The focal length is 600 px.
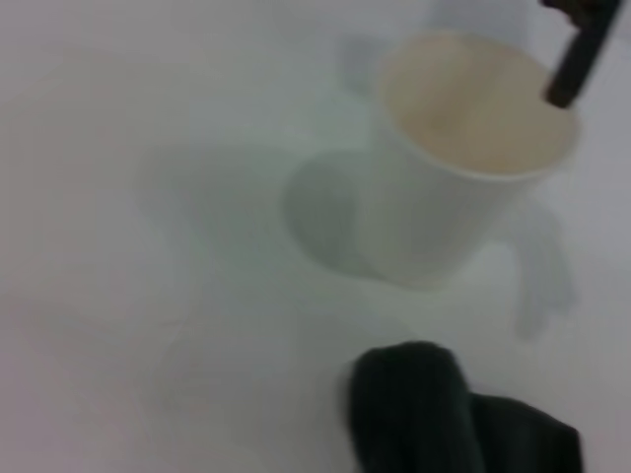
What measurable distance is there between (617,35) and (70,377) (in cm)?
36.5

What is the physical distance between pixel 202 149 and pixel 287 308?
0.086 m

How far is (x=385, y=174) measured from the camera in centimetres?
19.7

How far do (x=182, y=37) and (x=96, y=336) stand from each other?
16.7cm

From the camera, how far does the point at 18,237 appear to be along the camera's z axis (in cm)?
22.6

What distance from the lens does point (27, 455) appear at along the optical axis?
184mm

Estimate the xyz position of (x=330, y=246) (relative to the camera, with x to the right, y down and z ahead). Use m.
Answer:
(0.009, 0.003, 0.248)

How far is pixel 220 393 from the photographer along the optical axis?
0.205 m

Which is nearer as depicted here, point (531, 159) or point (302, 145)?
point (531, 159)

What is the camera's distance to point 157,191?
0.249 metres

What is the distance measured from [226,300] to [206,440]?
5.2 cm

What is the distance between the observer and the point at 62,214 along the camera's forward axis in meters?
0.235

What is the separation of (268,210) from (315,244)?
0.025m

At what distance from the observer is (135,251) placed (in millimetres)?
231

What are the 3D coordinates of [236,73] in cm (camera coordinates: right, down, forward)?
(-3.6, -8.2, 29.8)

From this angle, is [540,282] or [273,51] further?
[273,51]

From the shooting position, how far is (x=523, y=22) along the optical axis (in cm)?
36.6

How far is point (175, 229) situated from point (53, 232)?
4.5cm

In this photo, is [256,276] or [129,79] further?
[129,79]

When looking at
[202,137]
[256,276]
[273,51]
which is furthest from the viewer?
[273,51]

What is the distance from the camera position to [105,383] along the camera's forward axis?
20.1cm

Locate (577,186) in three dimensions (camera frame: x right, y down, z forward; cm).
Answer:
(12.9, -2.5, 29.2)

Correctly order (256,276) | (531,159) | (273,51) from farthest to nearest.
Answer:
1. (273,51)
2. (256,276)
3. (531,159)
